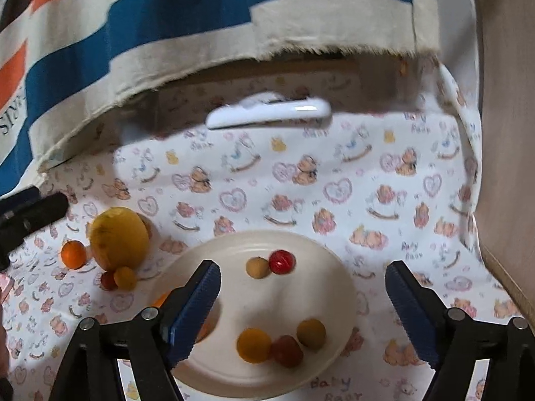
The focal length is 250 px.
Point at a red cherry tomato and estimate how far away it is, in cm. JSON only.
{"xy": [280, 261], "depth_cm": 24.5}
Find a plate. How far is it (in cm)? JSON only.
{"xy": [273, 303], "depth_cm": 21.6}
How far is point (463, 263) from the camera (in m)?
0.263
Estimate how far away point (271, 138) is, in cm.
26.8
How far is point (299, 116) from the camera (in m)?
0.248
